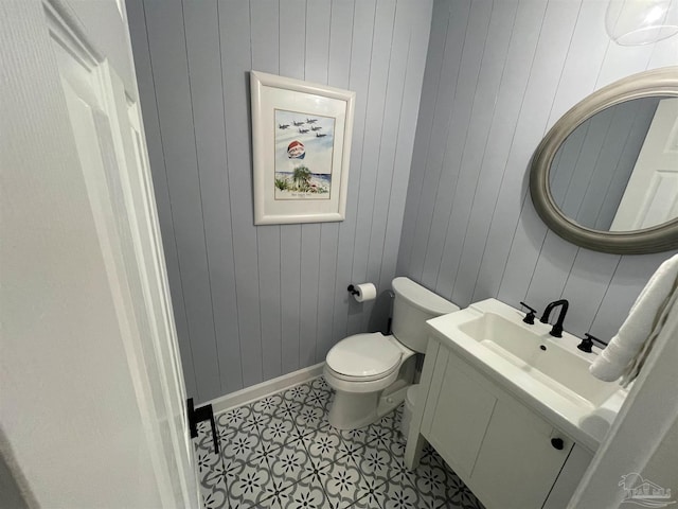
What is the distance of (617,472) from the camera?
0.49 m

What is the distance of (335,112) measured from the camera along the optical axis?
137 centimetres

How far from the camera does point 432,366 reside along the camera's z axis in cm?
118

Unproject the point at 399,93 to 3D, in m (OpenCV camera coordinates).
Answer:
(0.34, -0.90, 1.53)

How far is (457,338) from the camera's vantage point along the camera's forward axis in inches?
41.9

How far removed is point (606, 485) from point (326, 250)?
1331 mm

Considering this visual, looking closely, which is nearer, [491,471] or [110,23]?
[110,23]

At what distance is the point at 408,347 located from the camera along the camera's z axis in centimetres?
160

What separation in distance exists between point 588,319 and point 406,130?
127 cm

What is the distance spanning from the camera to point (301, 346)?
177 cm

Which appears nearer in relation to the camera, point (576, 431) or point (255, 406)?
point (576, 431)

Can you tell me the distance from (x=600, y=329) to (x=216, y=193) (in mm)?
1660

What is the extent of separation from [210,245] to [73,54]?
3.80ft

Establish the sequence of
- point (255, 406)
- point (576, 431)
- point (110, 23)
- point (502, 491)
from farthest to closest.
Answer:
1. point (255, 406)
2. point (502, 491)
3. point (576, 431)
4. point (110, 23)

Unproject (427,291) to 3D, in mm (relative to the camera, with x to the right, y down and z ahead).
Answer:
(541, 223, 1673)

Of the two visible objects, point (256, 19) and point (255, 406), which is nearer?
point (256, 19)

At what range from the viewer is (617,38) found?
869 millimetres

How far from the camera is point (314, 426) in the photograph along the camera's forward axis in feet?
5.10

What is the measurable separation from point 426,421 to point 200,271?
1.27 meters

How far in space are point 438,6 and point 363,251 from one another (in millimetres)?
1370

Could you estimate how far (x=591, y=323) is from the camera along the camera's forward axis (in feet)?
3.48

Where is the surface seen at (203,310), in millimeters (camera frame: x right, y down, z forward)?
(-687, 283, 1392)

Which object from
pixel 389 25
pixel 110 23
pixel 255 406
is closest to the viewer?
pixel 110 23
